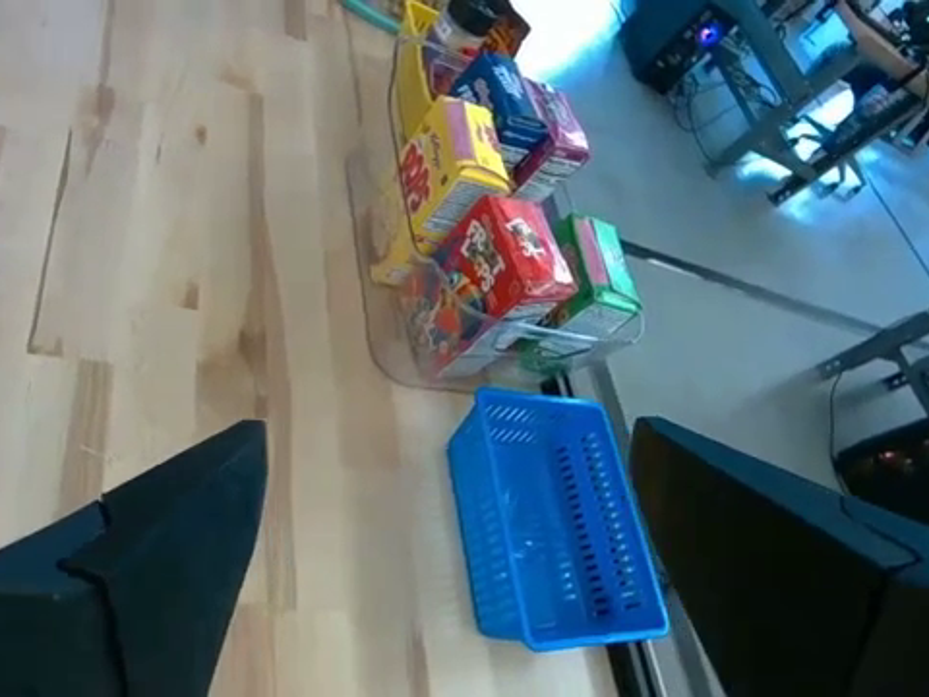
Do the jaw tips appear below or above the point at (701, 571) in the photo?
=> The jaw tips appear above the point at (701, 571) in the photo.
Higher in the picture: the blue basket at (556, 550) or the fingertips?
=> In the picture, the fingertips appear higher than the blue basket at (556, 550).
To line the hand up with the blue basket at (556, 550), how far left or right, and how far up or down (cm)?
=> Slide 9.4 cm right and 23.1 cm down.
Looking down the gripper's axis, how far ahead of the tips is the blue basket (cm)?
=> I'd say 26.3 cm.
